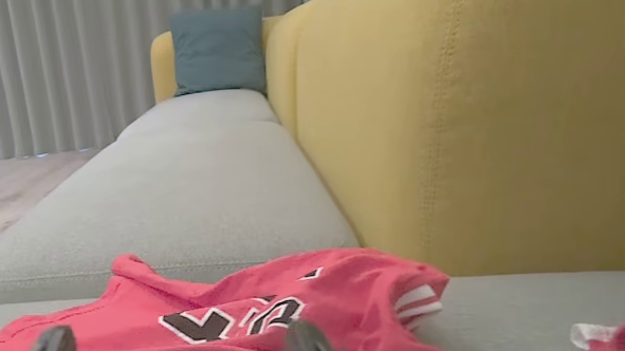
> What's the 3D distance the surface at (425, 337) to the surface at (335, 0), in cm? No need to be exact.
86 centimetres
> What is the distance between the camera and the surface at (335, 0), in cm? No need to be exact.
111 centimetres
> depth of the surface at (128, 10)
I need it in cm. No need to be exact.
358 centimetres
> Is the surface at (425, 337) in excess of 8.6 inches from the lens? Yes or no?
Yes
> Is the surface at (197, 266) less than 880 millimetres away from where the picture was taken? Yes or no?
Yes
